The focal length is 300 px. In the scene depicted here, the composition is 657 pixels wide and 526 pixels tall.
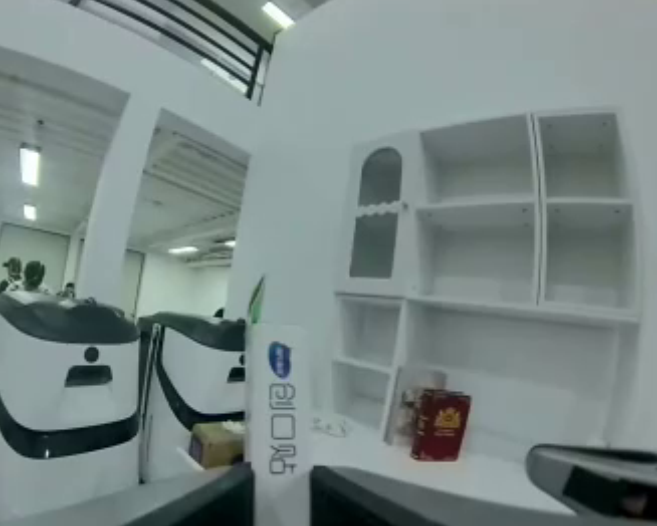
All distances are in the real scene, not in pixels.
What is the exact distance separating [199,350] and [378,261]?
2.667 feet

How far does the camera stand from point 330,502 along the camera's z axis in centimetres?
8.0

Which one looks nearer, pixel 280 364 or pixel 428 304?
pixel 280 364

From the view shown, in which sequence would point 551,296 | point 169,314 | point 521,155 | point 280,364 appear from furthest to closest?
point 169,314, point 521,155, point 551,296, point 280,364

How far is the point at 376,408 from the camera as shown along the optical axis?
1.20m

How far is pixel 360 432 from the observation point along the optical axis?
3.289ft

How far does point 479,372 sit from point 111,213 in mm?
1978

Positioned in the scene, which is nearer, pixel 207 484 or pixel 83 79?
pixel 207 484

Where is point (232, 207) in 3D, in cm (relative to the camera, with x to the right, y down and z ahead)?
(-121.6, -73.5, 378.3)

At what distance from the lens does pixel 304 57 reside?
7.274 ft

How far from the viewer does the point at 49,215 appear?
150.93 inches

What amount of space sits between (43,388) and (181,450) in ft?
2.14

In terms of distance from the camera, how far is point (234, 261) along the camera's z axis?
2125mm

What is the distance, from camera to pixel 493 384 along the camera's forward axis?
99.6 centimetres

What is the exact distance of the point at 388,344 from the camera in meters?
1.27

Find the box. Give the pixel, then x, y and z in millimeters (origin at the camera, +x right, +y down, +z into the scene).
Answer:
[280,406], at (-16, 52, 100)

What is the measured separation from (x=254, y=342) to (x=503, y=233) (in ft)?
4.05

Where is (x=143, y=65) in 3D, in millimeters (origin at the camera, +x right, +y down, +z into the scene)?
(-1113, -1328, 1602)
